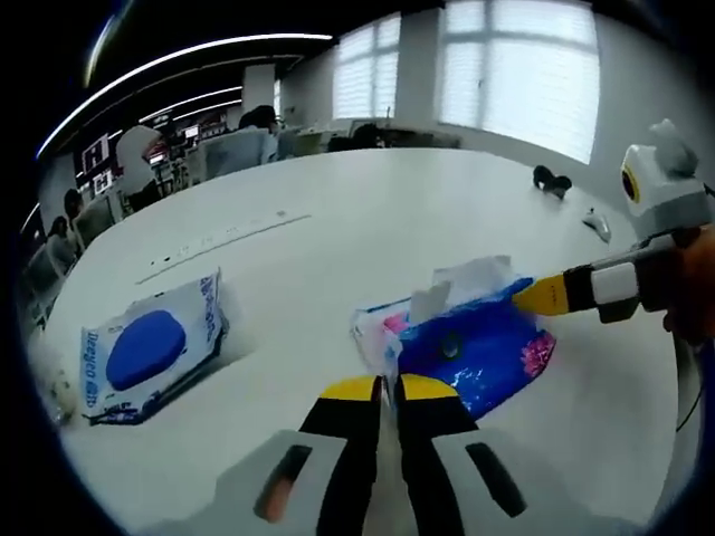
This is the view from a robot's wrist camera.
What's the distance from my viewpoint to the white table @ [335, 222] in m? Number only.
0.32

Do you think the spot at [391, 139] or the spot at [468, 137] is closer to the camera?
spot at [468, 137]

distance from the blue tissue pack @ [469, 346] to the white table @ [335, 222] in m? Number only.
0.24

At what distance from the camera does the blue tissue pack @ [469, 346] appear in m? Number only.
0.14

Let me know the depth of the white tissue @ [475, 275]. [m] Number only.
0.17

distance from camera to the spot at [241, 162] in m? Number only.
1.12

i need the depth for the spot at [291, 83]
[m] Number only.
4.22

